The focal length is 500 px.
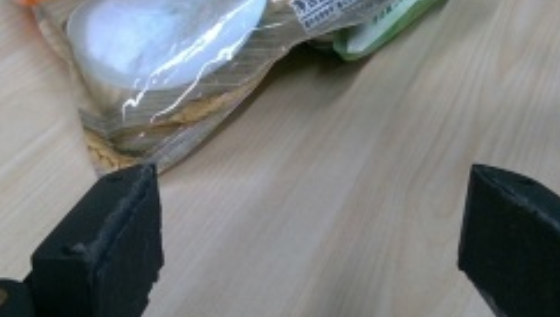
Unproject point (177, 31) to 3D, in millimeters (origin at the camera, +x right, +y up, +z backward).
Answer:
(-43, 53, -209)

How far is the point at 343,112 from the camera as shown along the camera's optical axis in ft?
0.758

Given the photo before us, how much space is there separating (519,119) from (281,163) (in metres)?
0.117

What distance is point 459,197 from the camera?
0.203m

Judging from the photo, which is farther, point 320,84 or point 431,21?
point 431,21

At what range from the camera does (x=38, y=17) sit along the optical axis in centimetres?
23.4

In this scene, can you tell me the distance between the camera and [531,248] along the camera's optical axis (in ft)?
0.268

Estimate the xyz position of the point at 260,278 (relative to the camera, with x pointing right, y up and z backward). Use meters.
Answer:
(-0.007, -0.042, -0.173)

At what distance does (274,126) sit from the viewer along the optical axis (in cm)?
22.2

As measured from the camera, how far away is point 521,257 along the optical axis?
8.4cm

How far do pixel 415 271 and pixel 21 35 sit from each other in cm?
21.8

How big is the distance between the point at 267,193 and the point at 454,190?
76 mm

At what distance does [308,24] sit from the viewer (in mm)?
208

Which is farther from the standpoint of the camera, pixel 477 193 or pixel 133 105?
pixel 133 105

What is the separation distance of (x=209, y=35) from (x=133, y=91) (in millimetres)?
38

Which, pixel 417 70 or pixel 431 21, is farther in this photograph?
pixel 431 21

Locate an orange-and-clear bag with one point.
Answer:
(181, 3)

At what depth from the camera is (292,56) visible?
10.04 inches
